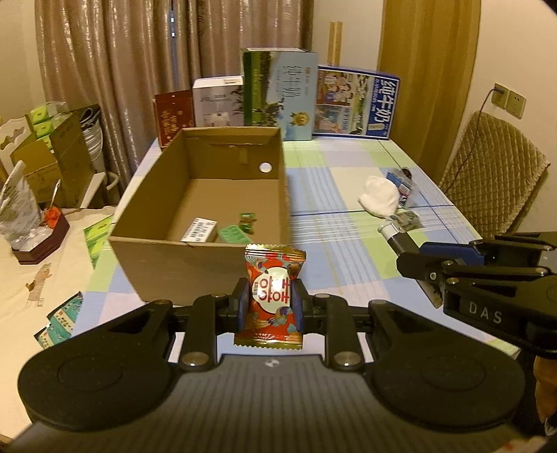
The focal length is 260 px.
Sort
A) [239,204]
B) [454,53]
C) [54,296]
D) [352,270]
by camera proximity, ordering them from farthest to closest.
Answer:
[454,53] > [54,296] > [239,204] > [352,270]

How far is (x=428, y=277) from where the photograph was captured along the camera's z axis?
0.471ft

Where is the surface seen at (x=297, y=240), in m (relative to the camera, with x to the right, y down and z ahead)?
(0.043, 0.033, 0.449)

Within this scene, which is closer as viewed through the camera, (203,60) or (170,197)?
(170,197)

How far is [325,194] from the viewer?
55.2 centimetres

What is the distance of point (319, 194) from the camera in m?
0.55

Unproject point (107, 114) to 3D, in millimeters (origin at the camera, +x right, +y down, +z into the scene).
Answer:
(-1036, -675, 1299)

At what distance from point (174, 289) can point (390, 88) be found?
79.2cm

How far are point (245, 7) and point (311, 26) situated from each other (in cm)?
40.6

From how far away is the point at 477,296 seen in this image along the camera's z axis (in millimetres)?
85

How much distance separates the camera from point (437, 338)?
60 millimetres

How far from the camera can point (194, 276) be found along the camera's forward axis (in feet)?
0.95

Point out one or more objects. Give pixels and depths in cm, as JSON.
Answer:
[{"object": "green packet", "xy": [232, 234], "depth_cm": 37.1}, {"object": "chair", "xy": [494, 185], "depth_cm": 70.0}, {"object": "small green candy", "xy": [247, 220], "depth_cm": 46.4}, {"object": "open cardboard box", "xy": [186, 267], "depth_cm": 27.7}, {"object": "red candy packet", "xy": [272, 296], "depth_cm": 13.5}]

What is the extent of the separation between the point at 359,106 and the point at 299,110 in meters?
0.20

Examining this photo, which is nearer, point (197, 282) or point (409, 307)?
point (197, 282)

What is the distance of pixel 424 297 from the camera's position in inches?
13.80

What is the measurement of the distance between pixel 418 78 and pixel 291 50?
527 mm

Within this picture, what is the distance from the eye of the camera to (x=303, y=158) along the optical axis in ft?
2.19
